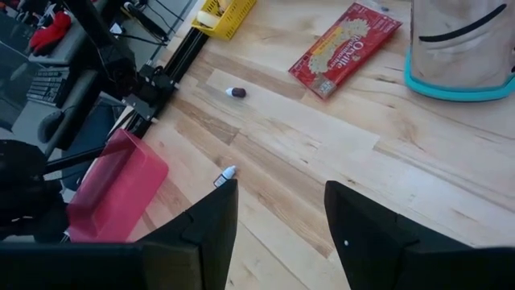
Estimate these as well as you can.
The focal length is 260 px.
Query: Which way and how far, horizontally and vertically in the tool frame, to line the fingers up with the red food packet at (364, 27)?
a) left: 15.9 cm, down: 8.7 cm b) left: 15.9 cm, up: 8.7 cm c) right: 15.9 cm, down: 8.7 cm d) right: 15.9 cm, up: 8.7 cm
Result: d
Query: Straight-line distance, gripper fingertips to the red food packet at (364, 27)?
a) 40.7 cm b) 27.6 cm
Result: a
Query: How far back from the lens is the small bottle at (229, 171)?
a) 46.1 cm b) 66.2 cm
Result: a
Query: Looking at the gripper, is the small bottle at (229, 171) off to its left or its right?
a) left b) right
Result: a
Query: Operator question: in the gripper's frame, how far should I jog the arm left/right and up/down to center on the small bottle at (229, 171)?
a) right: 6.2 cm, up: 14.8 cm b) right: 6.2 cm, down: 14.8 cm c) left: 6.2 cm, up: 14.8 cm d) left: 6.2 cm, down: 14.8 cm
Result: d
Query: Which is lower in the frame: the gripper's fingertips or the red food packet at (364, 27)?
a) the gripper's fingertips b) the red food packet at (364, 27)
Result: a
